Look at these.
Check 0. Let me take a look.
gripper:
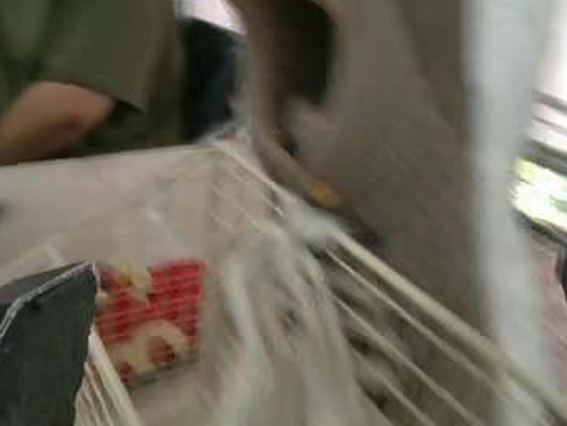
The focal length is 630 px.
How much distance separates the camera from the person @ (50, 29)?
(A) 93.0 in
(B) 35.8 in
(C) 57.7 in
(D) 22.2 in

B

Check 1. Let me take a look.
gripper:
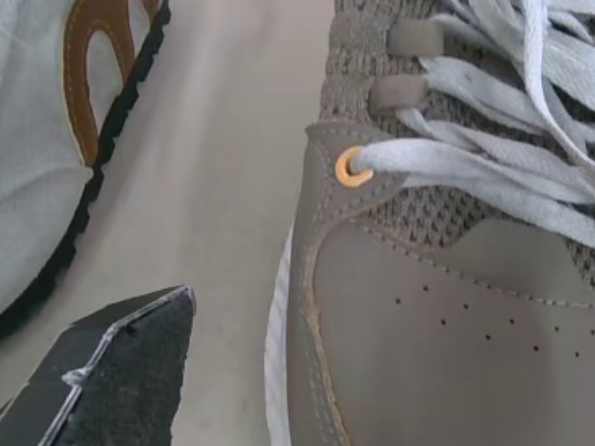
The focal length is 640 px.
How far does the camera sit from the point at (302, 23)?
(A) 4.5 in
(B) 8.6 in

B

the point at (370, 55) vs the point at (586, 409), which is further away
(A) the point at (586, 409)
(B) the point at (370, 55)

B

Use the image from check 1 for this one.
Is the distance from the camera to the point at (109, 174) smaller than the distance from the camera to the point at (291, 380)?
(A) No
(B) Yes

A

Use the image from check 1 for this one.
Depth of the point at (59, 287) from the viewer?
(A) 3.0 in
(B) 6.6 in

B

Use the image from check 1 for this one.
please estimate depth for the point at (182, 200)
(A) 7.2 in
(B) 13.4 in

A

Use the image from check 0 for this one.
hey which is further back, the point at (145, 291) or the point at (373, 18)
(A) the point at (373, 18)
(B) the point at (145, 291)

B

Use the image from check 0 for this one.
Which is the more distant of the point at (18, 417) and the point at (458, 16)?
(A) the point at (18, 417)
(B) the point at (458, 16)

B

